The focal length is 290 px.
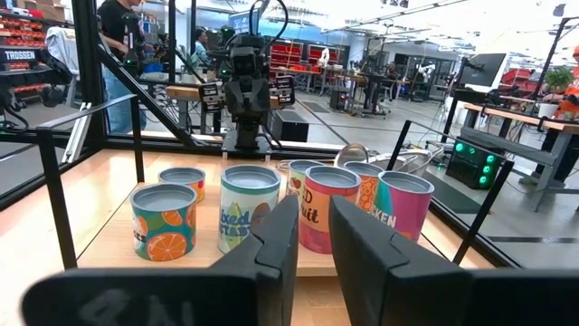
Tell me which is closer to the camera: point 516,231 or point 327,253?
point 327,253

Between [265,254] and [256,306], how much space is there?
0.028 meters

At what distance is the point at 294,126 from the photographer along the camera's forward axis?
7.319ft

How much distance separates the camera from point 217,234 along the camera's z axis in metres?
0.352

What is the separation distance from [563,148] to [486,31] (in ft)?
6.436

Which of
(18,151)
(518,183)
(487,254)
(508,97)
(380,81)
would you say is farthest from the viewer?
(380,81)

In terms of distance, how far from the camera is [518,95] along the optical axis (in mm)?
3069

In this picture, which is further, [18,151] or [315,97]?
[315,97]

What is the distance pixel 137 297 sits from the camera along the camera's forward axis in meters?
0.034

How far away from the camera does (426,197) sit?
33.1 centimetres

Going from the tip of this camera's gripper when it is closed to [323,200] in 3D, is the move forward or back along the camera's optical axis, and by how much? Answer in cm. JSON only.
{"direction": "forward", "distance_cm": 21.0}

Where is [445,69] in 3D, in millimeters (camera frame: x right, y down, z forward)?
(2259, -1376, 4223)

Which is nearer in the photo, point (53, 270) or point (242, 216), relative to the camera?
point (242, 216)

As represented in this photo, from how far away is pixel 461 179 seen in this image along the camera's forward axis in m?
3.270

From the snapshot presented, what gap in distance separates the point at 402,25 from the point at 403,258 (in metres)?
4.806

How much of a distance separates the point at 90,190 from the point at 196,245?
31.0cm

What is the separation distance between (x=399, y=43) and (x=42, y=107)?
454.4 centimetres

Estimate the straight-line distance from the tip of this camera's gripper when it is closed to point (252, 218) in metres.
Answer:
0.197

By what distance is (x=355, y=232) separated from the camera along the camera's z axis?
0.079 metres

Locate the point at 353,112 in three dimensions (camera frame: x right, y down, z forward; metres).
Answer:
(0.950, -0.769, 4.380)

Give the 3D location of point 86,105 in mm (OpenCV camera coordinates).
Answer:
(-459, -133, 659)

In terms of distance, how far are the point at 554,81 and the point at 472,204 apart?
1349 millimetres

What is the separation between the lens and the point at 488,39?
3.740m

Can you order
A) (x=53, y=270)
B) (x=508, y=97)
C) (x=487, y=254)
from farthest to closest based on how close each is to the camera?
1. (x=508, y=97)
2. (x=487, y=254)
3. (x=53, y=270)

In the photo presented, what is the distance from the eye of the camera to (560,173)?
117.14 inches

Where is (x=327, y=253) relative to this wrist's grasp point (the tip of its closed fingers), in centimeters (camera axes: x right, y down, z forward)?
(3.4, 8.4, 23.1)

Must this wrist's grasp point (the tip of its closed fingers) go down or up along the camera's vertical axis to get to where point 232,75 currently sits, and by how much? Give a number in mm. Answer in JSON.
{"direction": "up", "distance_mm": 191}
